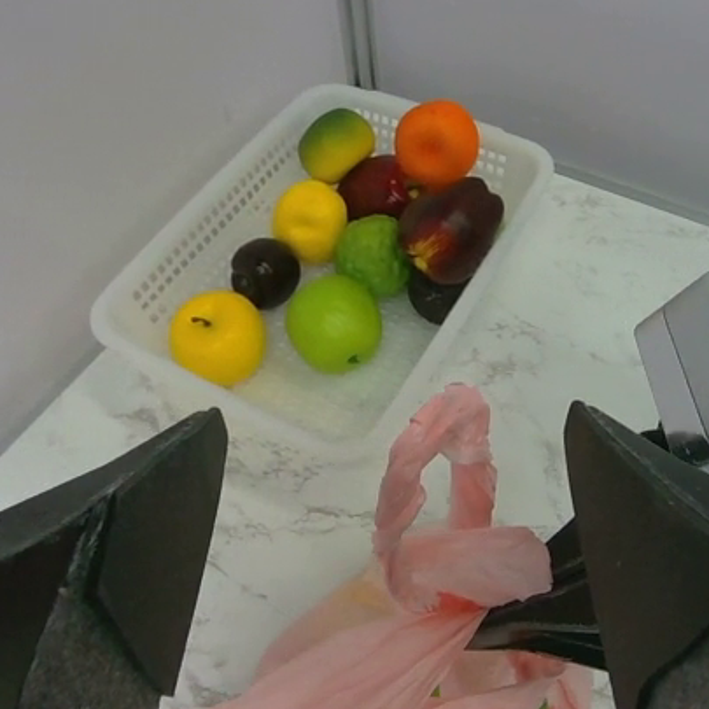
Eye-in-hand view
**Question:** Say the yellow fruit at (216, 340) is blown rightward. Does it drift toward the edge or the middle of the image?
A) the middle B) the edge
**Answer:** A) the middle

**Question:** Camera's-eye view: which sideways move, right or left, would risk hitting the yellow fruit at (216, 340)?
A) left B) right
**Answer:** A) left

